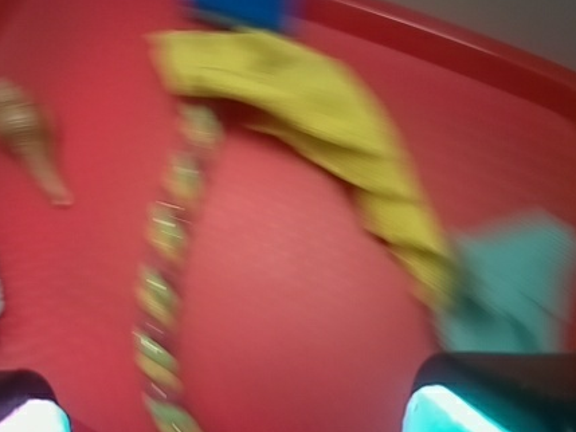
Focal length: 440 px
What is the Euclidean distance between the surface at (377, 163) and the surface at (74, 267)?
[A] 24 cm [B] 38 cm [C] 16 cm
[C] 16 cm
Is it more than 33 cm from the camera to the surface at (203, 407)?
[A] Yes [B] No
[B] No
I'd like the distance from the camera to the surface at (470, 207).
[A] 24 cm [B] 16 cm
[A] 24 cm
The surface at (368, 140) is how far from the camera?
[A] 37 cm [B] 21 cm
[B] 21 cm
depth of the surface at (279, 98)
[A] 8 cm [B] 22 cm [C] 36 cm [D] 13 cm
[B] 22 cm
